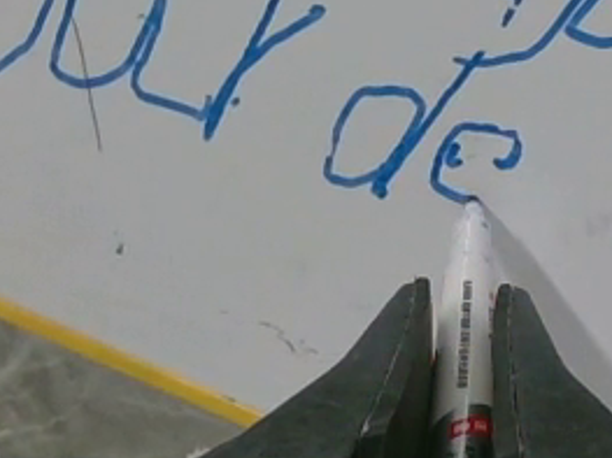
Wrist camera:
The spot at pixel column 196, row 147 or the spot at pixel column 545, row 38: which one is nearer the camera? the spot at pixel column 545, row 38
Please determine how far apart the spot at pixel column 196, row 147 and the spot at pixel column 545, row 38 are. about 88 mm
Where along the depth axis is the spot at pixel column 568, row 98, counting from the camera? about 183 mm
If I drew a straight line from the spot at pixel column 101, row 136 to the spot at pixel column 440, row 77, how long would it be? about 80 mm
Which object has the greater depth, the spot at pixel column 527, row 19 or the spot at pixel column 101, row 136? the spot at pixel column 101, row 136
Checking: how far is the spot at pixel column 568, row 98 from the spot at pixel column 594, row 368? about 60 mm
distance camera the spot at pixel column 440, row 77 about 194 mm
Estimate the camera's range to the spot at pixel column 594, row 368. about 195 mm
